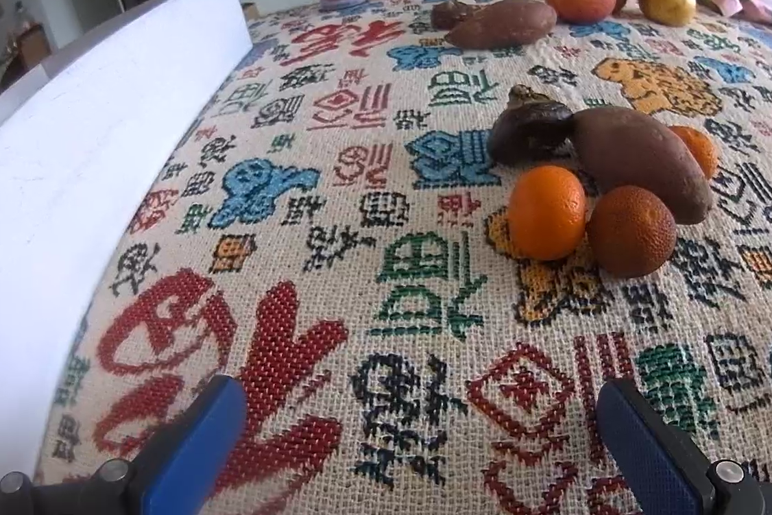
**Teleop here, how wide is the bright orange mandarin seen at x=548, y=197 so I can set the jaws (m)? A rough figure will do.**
0.03 m

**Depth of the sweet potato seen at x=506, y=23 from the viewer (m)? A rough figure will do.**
0.28 m

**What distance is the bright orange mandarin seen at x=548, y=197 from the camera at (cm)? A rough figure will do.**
13 cm

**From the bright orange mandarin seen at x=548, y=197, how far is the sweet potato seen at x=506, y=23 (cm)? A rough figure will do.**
22 cm

